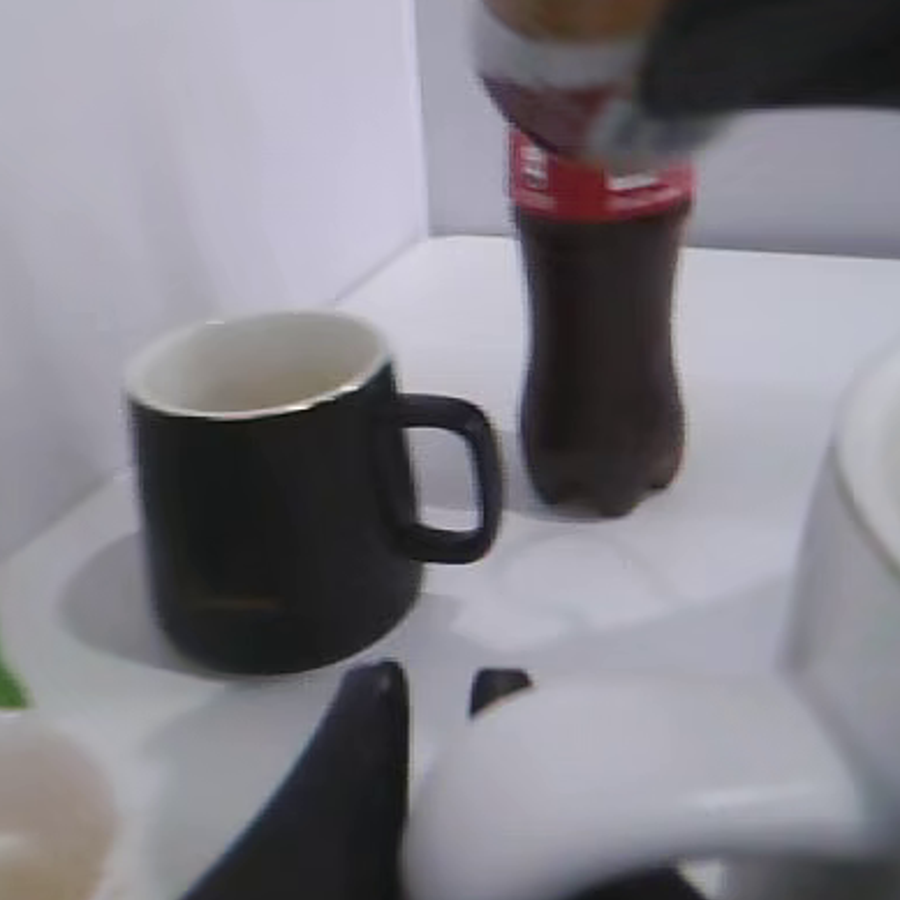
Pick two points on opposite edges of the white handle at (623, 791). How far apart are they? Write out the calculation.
Physical size ≈ 2.9 cm
Edge pixels: (408, 851), (827, 736)
Size in pixels = sqrt((827 - 408)^2 + (851 - 736)^2) = 434 px
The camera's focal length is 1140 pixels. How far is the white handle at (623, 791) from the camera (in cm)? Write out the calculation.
Distance = focal length * physical size / size in pixels = 1140 * 2.9 / 434 = 7.6 cm
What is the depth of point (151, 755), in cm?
31.9
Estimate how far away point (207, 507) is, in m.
0.32
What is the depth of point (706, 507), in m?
0.41
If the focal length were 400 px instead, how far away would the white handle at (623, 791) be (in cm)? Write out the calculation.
Distance = focal length * physical size / size in pixels = 400 * 2.9 / 434 = 2.7 cm
